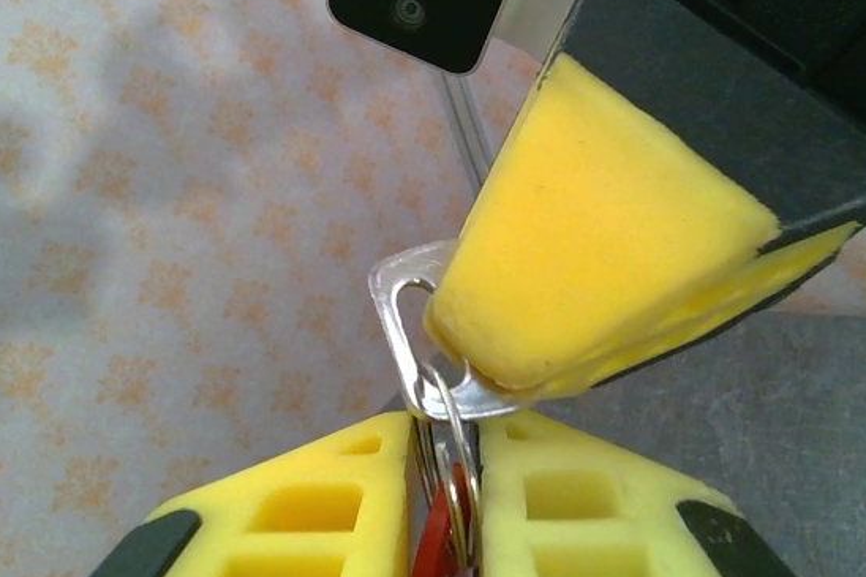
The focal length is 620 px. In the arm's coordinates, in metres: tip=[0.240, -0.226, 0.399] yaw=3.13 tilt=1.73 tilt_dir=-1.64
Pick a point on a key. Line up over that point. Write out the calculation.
Key: pixel (402, 293)
Going straight down, the gripper lands at: (452, 434)
Gap right in the picture ≈ 0.002 m
Gap up in the picture ≈ -0.003 m
Picture right, in the arm's axes = (cos(yaw), sin(yaw)) = (cos(3.13), sin(3.13)) = (-1.000, 0.012)
Picture up, in the arm's axes = (-sin(yaw), cos(yaw)) = (-0.012, -1.000)
Move = gap right × picture right + gap up × picture up = 0.002 × (-1.000, 0.012) + (-0.003) × (-0.012, -1.000) = (-0.002, 0.003) m
Goal = tip + move = (0.240, -0.226) + (-0.002, 0.003) = (0.238, -0.223) m
Length of the move = √((-0.002)² + 0.003²) = 0.004 m
Lined up to begin with (within 0.02 m)? 0.004 < 0.02, so yes
